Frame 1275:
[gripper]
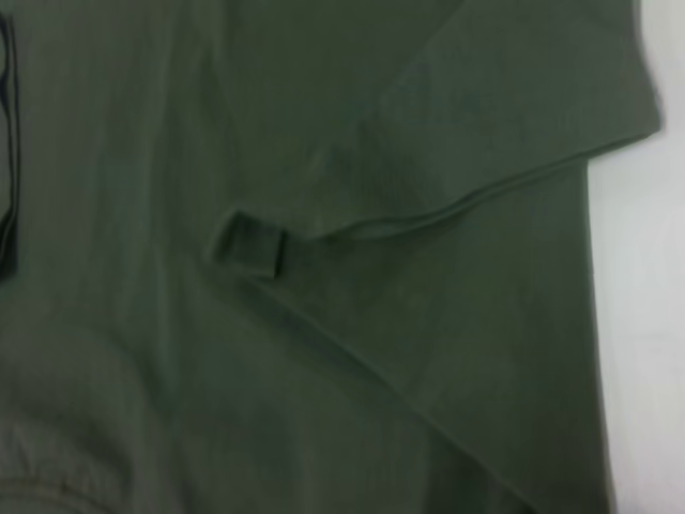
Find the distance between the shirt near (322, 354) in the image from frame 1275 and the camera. Approximately 9.8 inches.
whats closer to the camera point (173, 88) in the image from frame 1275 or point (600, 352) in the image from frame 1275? Point (600, 352) in the image from frame 1275.
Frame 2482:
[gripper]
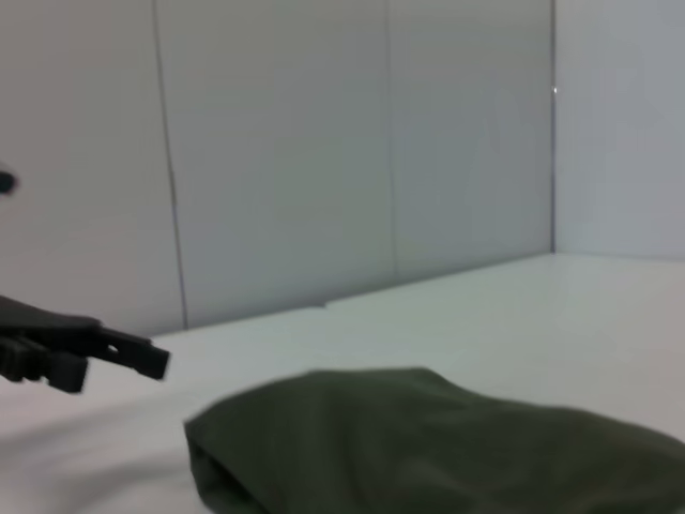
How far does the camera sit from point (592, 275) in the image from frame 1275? Approximately 8.3 inches.
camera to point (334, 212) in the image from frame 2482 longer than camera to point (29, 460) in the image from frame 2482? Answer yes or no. Yes.
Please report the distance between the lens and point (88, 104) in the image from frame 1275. Approximately 13.9 inches.
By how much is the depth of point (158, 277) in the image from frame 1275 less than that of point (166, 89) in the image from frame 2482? 22.5 inches.
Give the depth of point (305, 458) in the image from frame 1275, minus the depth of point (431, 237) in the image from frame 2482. -35.9 inches.
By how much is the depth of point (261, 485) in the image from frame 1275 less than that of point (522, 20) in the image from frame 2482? 37.9 inches.
